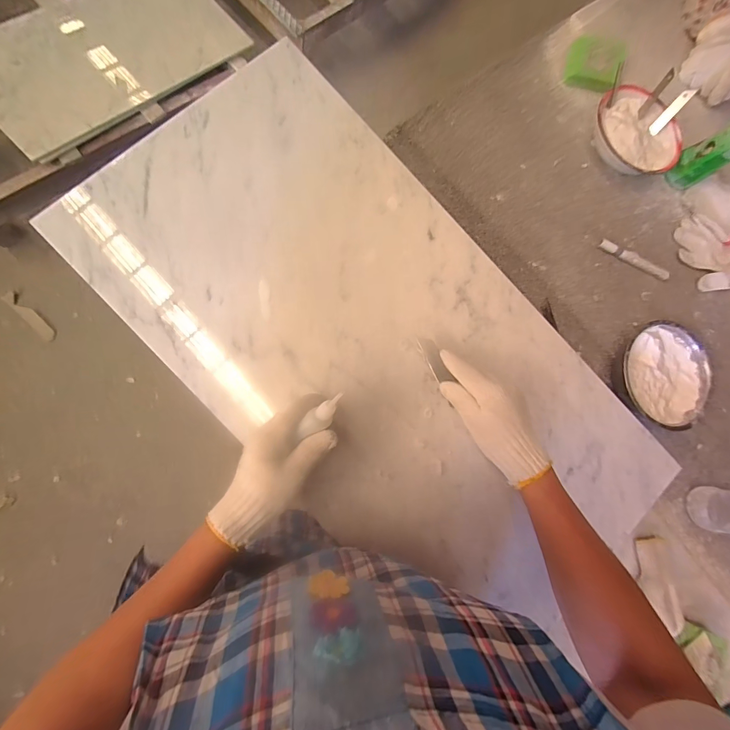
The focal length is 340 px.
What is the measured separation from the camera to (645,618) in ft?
0.990

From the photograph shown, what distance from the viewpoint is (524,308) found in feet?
1.525

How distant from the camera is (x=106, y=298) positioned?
0.401 metres

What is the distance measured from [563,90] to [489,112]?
17.2 cm

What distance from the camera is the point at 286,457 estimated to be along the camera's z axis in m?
0.329

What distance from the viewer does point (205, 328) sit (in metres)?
0.408

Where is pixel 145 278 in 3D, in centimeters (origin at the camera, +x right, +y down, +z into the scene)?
(-25.8, -10.2, 40.4)

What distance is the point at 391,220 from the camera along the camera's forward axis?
0.450m

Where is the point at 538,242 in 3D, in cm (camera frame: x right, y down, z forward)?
(28.5, -20.1, 56.5)

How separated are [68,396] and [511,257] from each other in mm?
1246

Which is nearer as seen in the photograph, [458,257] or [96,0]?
[458,257]

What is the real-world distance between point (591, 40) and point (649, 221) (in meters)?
0.333

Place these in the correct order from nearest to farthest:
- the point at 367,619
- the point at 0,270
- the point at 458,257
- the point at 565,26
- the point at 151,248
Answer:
the point at 367,619 → the point at 151,248 → the point at 458,257 → the point at 565,26 → the point at 0,270

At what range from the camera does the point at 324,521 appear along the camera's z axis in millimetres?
412

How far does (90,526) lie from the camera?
1.000m

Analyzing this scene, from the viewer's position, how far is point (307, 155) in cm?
43.9

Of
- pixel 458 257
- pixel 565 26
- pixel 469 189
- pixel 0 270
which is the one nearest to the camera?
pixel 458 257

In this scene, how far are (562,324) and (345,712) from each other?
22.16 inches

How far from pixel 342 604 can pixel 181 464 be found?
1.092m

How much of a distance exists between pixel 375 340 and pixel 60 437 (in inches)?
43.50

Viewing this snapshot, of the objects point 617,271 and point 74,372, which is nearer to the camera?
point 617,271

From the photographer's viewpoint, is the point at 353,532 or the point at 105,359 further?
the point at 105,359

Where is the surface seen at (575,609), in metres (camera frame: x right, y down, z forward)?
(0.200, 0.232, 0.327)
